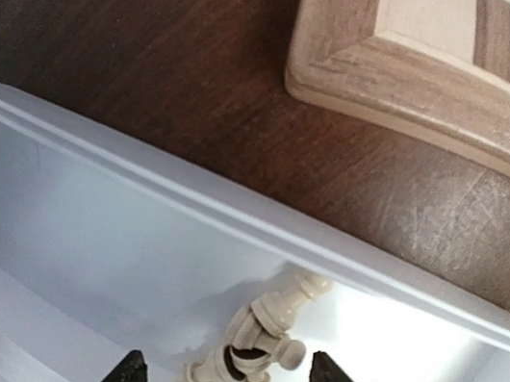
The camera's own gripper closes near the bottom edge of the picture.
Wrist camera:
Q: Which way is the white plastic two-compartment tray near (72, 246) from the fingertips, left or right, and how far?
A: 65 mm to the left, more or less.
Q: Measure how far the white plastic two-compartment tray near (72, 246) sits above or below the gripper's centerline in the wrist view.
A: Roughly 19 mm up.
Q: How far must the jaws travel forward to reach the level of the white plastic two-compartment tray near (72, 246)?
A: Roughly 41 mm ahead of the tips.
